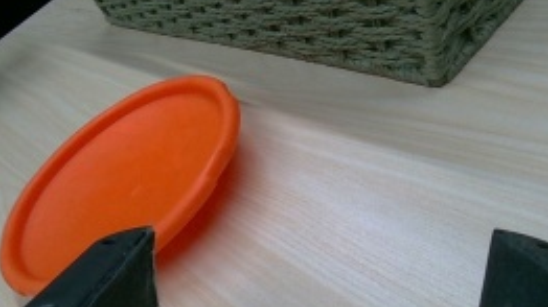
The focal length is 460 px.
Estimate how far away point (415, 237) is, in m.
0.171
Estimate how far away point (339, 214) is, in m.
0.192
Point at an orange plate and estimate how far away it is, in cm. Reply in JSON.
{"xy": [130, 174], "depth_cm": 26.1}
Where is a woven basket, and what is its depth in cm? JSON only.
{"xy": [396, 24], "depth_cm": 20.7}
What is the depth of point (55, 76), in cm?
43.1
